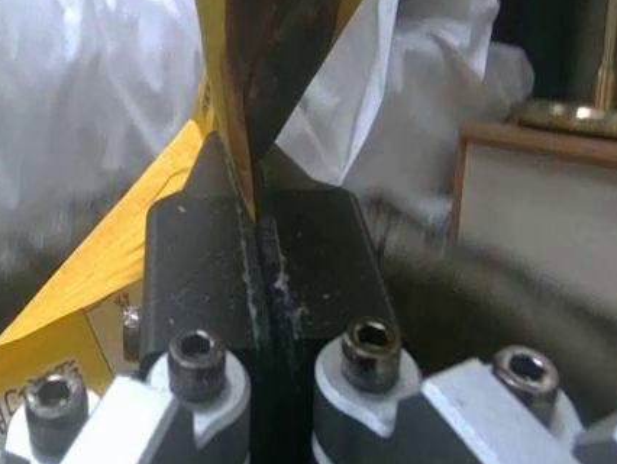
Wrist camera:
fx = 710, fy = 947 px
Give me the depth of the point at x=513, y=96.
1142 millimeters
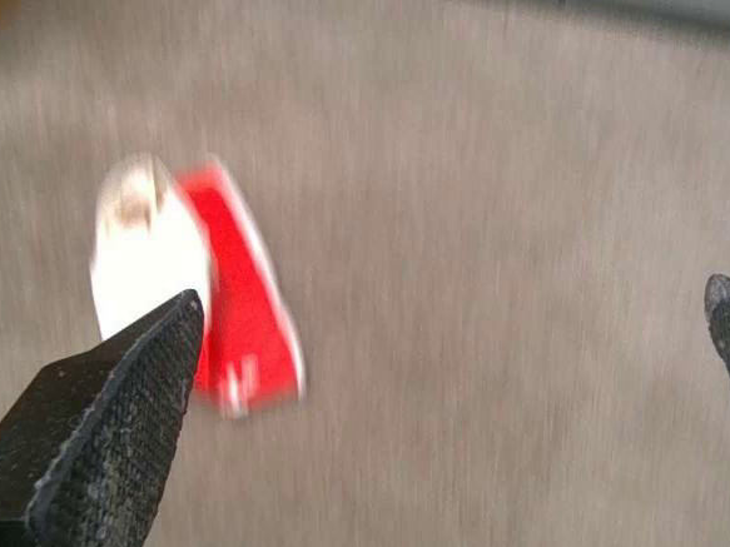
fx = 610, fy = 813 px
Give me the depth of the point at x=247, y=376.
343 millimeters
